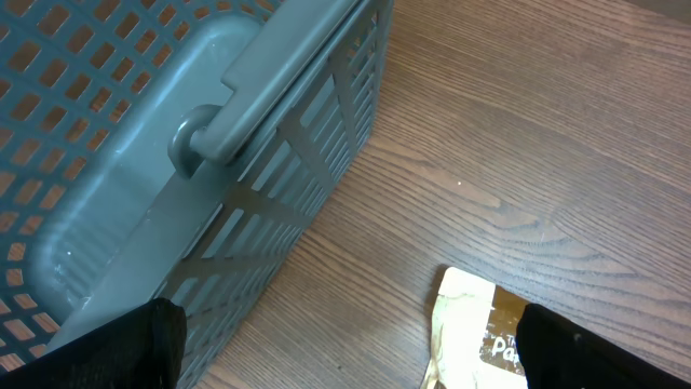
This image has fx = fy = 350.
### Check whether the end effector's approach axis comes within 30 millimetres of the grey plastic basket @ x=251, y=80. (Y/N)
N

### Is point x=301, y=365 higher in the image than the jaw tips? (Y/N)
N

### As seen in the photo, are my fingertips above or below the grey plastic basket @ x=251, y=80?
below

